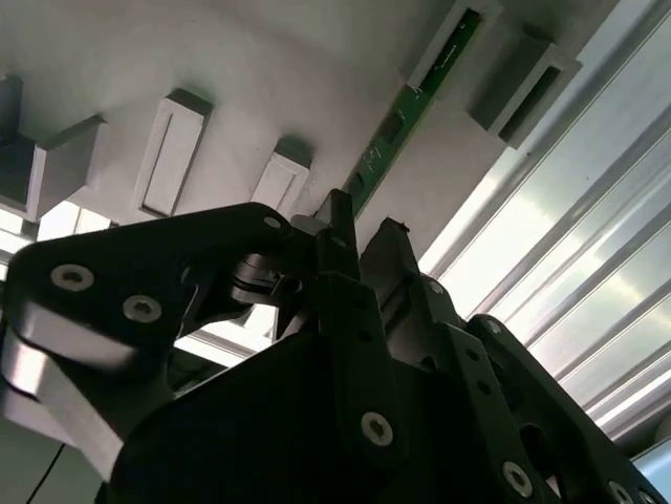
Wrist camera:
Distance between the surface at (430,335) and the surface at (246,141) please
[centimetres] approximately 12.3 centimeters
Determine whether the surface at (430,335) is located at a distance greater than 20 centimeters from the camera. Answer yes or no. no
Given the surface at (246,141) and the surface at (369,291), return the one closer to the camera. the surface at (369,291)
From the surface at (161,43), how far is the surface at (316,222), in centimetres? approximately 9.7 centimeters
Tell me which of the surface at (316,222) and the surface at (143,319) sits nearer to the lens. the surface at (143,319)
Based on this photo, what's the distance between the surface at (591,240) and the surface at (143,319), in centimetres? approximately 22.4 centimeters
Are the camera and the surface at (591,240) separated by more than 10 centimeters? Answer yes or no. yes
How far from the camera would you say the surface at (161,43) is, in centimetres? approximately 16.1 centimeters
